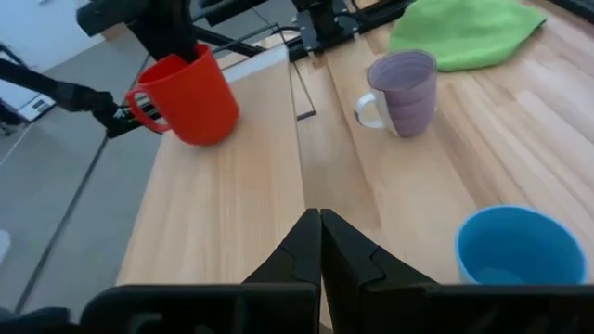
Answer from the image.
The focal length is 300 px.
delta depth the point at [65, 133] vs the point at [54, 176] (meters)? 0.58
In this image, which is closer: the point at [91, 233] or the red mug located at [188, 98]? red mug located at [188, 98]
how far past the point at [167, 294] is the point at [111, 44], depth-wise
(in meters) 4.64
